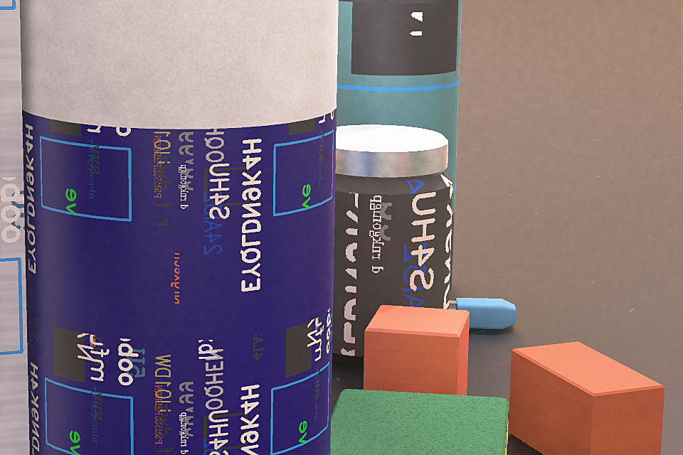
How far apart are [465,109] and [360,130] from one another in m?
0.724

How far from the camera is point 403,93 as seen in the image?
844mm

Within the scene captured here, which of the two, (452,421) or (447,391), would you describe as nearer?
(452,421)

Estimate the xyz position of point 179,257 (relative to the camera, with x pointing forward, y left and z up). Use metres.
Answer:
(0.446, 0.042, -0.008)

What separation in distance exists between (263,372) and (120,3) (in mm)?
105

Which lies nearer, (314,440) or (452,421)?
(314,440)

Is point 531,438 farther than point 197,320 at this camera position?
Yes

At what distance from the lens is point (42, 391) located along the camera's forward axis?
1.547ft

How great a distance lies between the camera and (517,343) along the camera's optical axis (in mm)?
802

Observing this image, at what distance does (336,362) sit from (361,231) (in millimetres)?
64

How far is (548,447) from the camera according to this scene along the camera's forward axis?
0.652 meters

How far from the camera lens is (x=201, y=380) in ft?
1.489

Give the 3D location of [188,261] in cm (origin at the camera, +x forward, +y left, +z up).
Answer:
(44.6, 3.9, -0.9)

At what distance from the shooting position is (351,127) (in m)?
0.787

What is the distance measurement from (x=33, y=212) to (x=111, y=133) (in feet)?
0.127

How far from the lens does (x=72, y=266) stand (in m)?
0.454

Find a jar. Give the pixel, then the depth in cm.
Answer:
[388, 227], 74.4 cm

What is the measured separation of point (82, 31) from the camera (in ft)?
1.437
